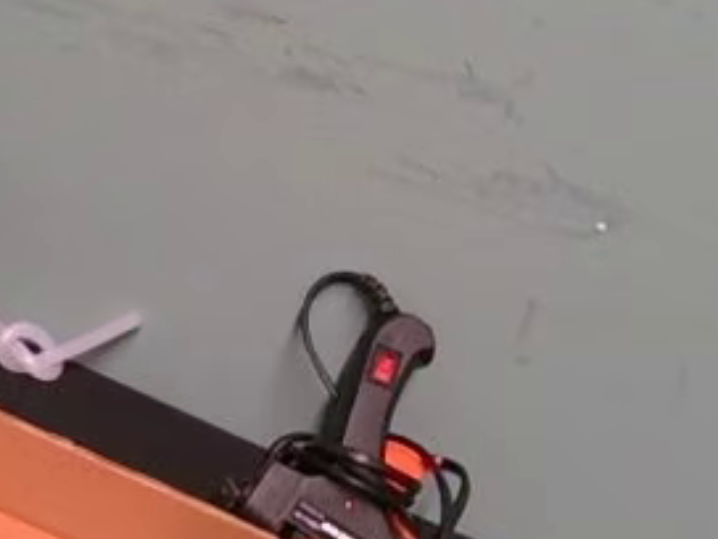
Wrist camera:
(1) What depth would a depth sensor at the camera report for pixel (349, 513)? I need it in cm.
Solution: 37.5 centimetres
(2) In three-dimensional space, how far apart are pixel (217, 373) and pixel (141, 352)? I need it in cm.
Solution: 3.7 centimetres
(3) Does pixel (217, 373) appear deeper in the image than pixel (355, 1)? (yes/no)
Solution: Yes
(4) How much distance separates the camera from pixel (611, 278)? I need it in cm.
Solution: 40.1 centimetres
(5) I'm wondering how far pixel (682, 426) is from pixel (244, 426). I need it in cm.
Solution: 17.9 centimetres
(6) Between pixel (349, 513) and pixel (355, 1), how far is it? I need it in cm.
Solution: 18.5 centimetres
(7) How far is pixel (682, 426) from where the picture was taken? I need it in cm.
Solution: 41.6 centimetres
(8) Depth of pixel (141, 352) from the viewer? I need it in cm.
Solution: 45.5 centimetres
